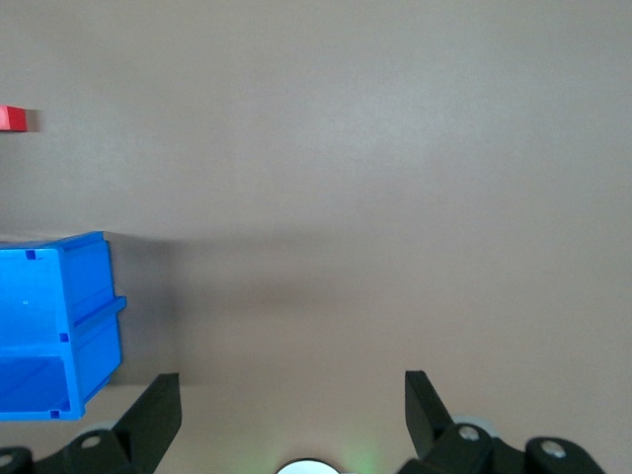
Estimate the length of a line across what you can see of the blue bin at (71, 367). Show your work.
Real size ≈ 25.1 cm
Edge pixels: (62, 240), (62, 419)
Size in pixels = 419 - 240 = 179 px
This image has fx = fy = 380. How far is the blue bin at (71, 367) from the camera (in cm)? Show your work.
Distance from the camera = focal length · real size / size in pixels = 380 · 25.1 / 179 = 53.3 cm
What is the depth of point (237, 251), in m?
0.64
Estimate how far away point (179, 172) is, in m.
0.62
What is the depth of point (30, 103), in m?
0.60
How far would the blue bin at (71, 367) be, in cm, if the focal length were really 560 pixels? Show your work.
Distance from the camera = focal length · real size / size in pixels = 560 · 25.1 / 179 = 78.5 cm
